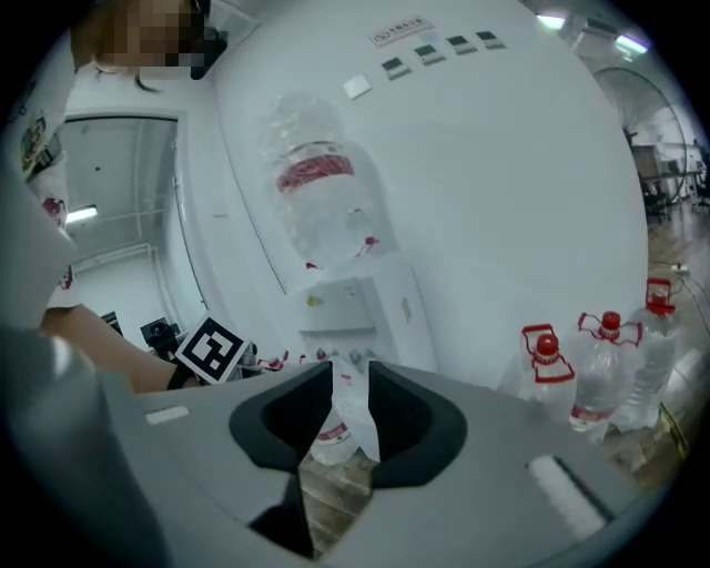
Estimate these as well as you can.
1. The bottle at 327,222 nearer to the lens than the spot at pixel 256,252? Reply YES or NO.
YES
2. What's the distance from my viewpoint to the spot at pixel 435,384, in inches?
It's roughly 2.8 inches from the lens.
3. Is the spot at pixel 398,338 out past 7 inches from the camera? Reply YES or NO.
YES
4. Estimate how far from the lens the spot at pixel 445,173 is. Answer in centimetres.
40.0 centimetres or so.
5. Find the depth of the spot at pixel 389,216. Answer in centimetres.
Looks like 50.9 centimetres.
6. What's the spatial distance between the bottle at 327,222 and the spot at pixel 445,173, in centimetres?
Around 37.1 centimetres, point to point.
